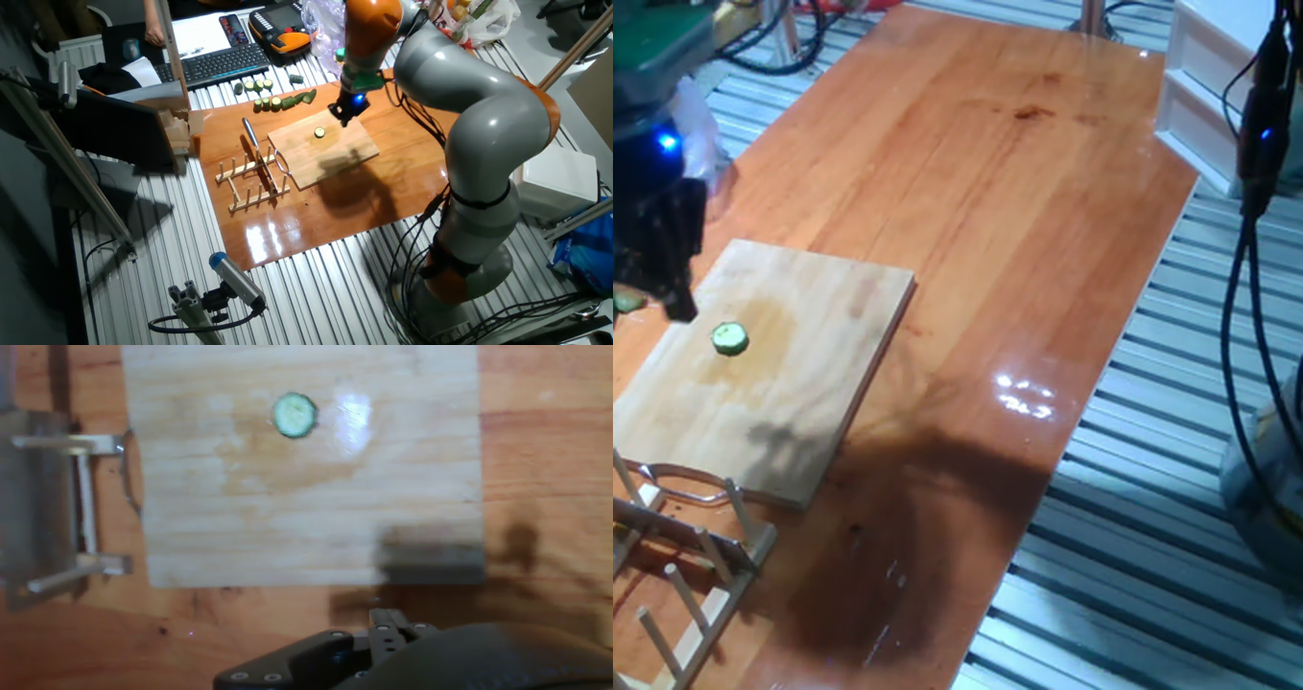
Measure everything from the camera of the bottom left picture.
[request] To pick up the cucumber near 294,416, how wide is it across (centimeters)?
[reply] I'd put it at 4.0 cm.
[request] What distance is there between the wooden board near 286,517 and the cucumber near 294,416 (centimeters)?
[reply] approx 9.7 cm
